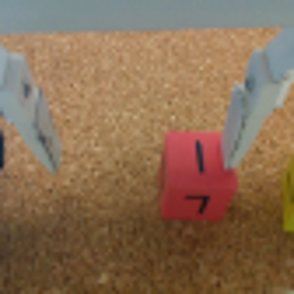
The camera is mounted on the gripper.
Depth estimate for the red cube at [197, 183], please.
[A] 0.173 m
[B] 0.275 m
[A] 0.173 m

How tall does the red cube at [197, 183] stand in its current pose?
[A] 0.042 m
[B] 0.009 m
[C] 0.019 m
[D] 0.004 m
[A] 0.042 m

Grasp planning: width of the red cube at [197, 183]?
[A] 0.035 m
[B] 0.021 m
[A] 0.035 m

